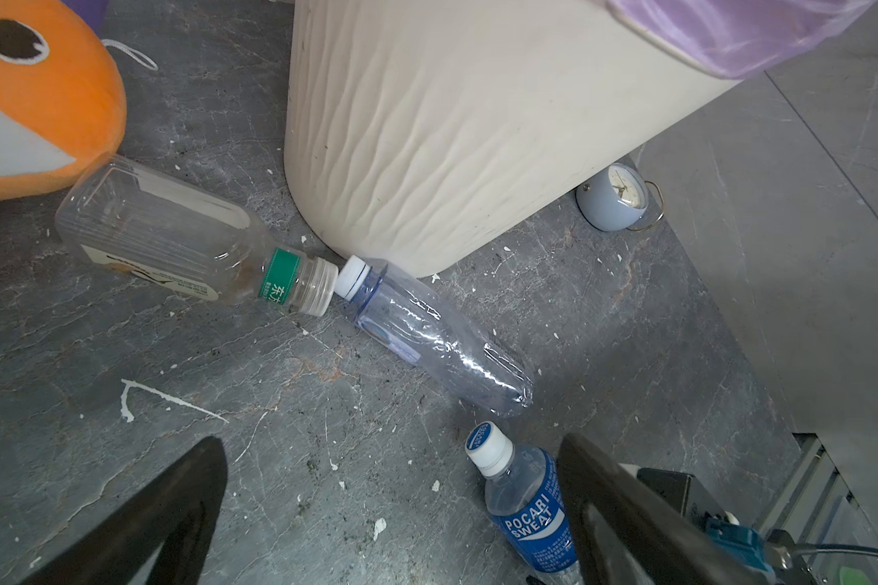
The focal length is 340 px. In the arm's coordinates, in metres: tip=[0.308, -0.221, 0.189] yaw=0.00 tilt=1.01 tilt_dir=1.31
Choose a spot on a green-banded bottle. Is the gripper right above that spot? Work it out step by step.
Green-banded bottle: pixel (159, 233)
Spot straight below the gripper: (296, 461)
Offset right in the image ≈ -0.104 m
Offset up in the image ≈ 0.114 m
Image right, in the arm's axes = (cos(yaw), sin(yaw)) = (cos(0.00), sin(0.00)) = (1.000, 0.000)
Image up, in the arm's axes = (-sin(yaw), cos(yaw)) = (0.000, 1.000)
Move = offset right * image right + offset up * image up = -0.104 * (1.000, 0.000) + 0.114 * (0.000, 1.000) = (-0.104, 0.114) m
New position = tip + move = (0.308, -0.221) + (-0.104, 0.114) = (0.204, -0.107) m
Length of the move = sqrt((-0.104)^2 + 0.114^2) = 0.154 m
Lined up (within 0.02 m)? 0.154 >= 0.02, so no
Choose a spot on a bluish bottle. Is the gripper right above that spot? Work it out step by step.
Bluish bottle: pixel (433, 340)
Spot straight below the gripper: (296, 461)
Offset right in the image ≈ 0.086 m
Offset up in the image ≈ 0.076 m
Image right, in the arm's axes = (cos(yaw), sin(yaw)) = (cos(0.00), sin(0.00)) = (1.000, 0.000)
Image up, in the arm's axes = (-sin(yaw), cos(yaw)) = (0.000, 1.000)
Move = offset right * image right + offset up * image up = 0.086 * (1.000, 0.000) + 0.076 * (0.000, 1.000) = (0.086, 0.076) m
New position = tip + move = (0.308, -0.221) + (0.086, 0.076) = (0.394, -0.145) m
Length of the move = sqrt(0.086^2 + 0.076^2) = 0.115 m
Lined up (within 0.02 m)? 0.115 >= 0.02, so no
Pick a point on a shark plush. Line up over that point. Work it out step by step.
Shark plush: pixel (1, 91)
Spot straight below the gripper: (296, 461)
Offset right in the image ≈ -0.177 m
Offset up in the image ≈ 0.153 m
Image right, in the arm's axes = (cos(yaw), sin(yaw)) = (cos(0.00), sin(0.00)) = (1.000, 0.000)
Image up, in the arm's axes = (-sin(yaw), cos(yaw)) = (0.000, 1.000)
Move = offset right * image right + offset up * image up = -0.177 * (1.000, 0.000) + 0.153 * (0.000, 1.000) = (-0.177, 0.153) m
New position = tip + move = (0.308, -0.221) + (-0.177, 0.153) = (0.131, -0.068) m
Length of the move = sqrt((-0.177)^2 + 0.153^2) = 0.234 m
Lined up to begin with (within 0.02 m)? 0.234 >= 0.02, so no
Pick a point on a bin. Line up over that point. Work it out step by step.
Bin: pixel (433, 124)
Spot straight below the gripper: (296, 461)
Offset right in the image ≈ 0.022 m
Offset up in the image ≈ 0.132 m
Image right, in the arm's axes = (cos(yaw), sin(yaw)) = (cos(0.00), sin(0.00)) = (1.000, 0.000)
Image up, in the arm's axes = (-sin(yaw), cos(yaw)) = (0.000, 1.000)
Move = offset right * image right + offset up * image up = 0.022 * (1.000, 0.000) + 0.132 * (0.000, 1.000) = (0.022, 0.132) m
New position = tip + move = (0.308, -0.221) + (0.022, 0.132) = (0.330, -0.089) m
Length of the move = sqrt(0.022^2 + 0.132^2) = 0.134 m
Lined up to begin with (within 0.02 m)? 0.134 >= 0.02, so no
